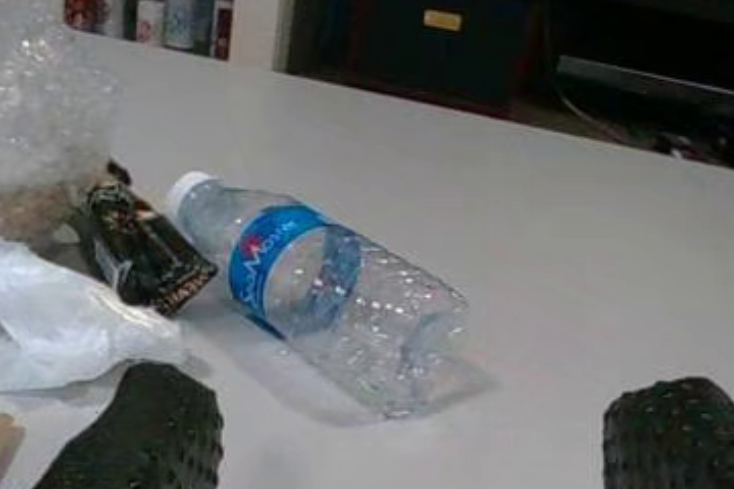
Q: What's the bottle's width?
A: 5.2 centimeters.
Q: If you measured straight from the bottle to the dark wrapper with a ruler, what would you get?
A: 7.8 centimeters.
